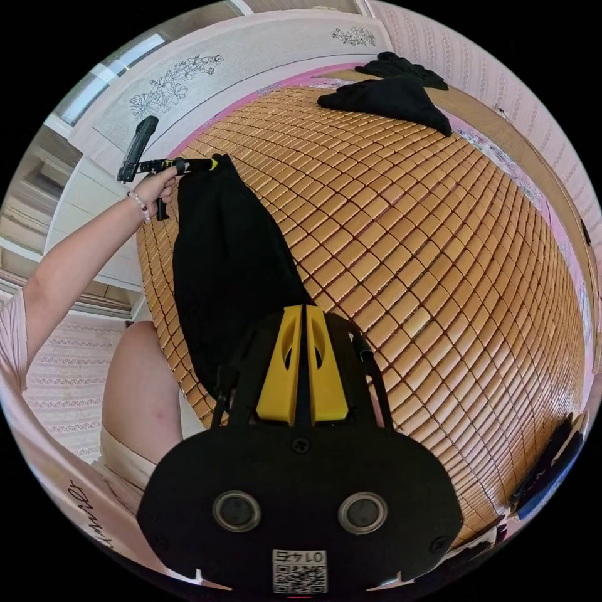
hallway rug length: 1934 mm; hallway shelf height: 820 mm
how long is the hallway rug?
the hallway rug is 1934 mm long.
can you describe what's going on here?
someone is holding a black gripper tool with yellow tips against a piece of black clothing on a bed covered with a brown tiled mat. another gripper with yellow jaws is in the foreground, also near the cloth. more dark clothing lies around the edges of the bed, and the walls have pale pink patterned wallpaper.
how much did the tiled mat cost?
i can't tell what the mat cost from a photo.
Tell me if the pants at x=226, y=263 is beyond 50cm from the camera. True or false?
False
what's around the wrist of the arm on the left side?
a beaded bracelet
